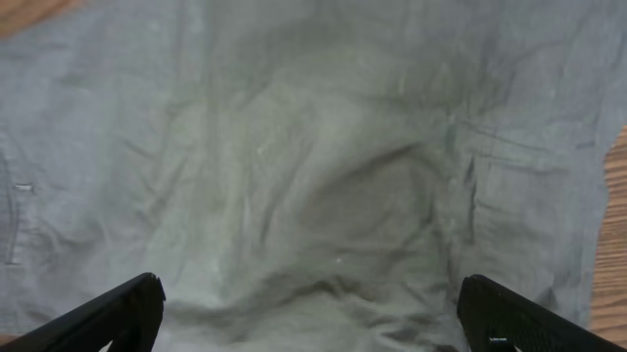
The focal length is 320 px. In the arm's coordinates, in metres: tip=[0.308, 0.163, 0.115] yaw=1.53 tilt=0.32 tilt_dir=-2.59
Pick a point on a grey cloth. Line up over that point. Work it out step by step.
Grey cloth: at (312, 155)
Going straight down, the gripper lands at: (344, 197)
Offset right in the picture ≈ -0.023 m
Offset up in the picture ≈ 0.027 m
Picture right, in the arm's axes = (cos(yaw), sin(yaw)) = (cos(1.53), sin(1.53)) = (0.041, 0.999)
Picture up, in the arm's axes = (-sin(yaw), cos(yaw)) = (-0.999, 0.041)
Move = offset right × picture right + offset up × picture up = -0.023 × (0.041, 0.999) + 0.027 × (-0.999, 0.041) = (-0.028, -0.022) m
Target = tip + move = (0.308, 0.163) + (-0.028, -0.022) = (0.280, 0.141) m
Distance to move = √((-0.028)² + (-0.022)²) = 0.036 m
Lined up already (within 0.02 m)? 0.036 ≥ 0.02, so no
